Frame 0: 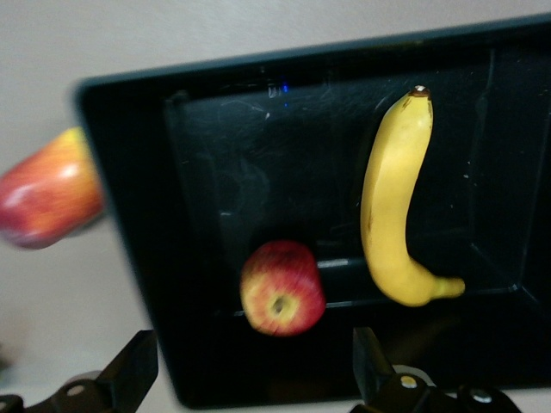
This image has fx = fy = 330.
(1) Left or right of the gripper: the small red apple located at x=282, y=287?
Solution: right
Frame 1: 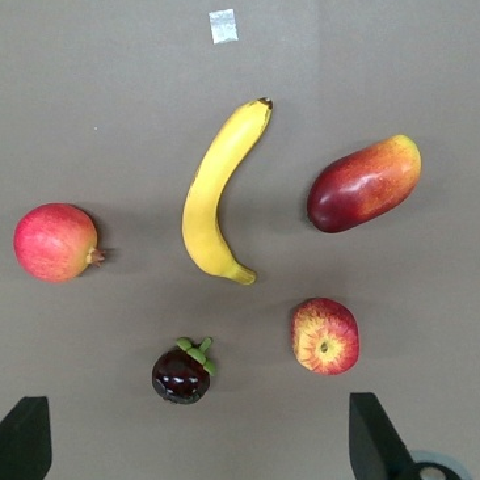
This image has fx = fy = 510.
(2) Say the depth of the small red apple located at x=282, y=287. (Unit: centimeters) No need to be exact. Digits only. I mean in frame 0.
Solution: 25
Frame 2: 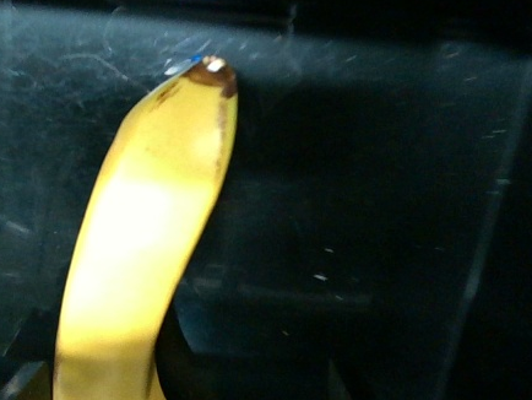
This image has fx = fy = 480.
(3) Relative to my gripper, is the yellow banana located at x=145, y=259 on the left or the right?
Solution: left
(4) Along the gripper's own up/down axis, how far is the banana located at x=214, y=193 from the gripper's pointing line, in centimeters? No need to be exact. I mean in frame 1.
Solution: up 5
